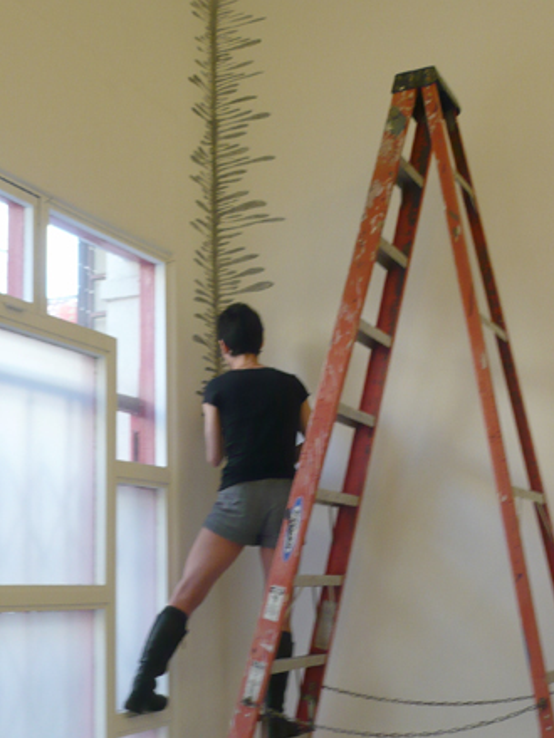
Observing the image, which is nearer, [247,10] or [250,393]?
[250,393]

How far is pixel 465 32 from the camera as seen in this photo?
11.5 feet

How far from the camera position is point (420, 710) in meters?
3.18

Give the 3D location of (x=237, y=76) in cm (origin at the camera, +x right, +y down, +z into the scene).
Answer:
(-15, -111, 384)

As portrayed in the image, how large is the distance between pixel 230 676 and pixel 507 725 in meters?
0.95

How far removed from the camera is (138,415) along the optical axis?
3248mm

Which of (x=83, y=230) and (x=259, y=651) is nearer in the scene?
(x=259, y=651)

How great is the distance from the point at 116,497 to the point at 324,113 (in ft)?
5.30

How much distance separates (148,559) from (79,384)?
2.18 feet

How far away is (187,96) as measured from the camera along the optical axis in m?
3.67

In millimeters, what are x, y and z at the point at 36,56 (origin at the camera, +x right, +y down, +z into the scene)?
(-681, -885, 2861)

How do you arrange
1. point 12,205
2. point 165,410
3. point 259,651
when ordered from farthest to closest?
point 165,410 > point 12,205 > point 259,651

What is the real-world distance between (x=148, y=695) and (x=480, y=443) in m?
1.29

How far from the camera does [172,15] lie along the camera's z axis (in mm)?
3623

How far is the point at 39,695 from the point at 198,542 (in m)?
0.68

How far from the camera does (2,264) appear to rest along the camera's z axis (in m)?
2.69

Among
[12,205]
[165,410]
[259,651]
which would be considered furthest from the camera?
[165,410]

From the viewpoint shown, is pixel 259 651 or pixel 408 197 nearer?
pixel 259 651

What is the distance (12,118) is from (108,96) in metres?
0.51

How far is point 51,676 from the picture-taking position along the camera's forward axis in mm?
2592

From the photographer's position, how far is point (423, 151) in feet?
10.2

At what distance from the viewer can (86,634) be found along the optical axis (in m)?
2.75

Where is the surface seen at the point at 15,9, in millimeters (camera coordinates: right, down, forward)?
(-723, -997, 2804)
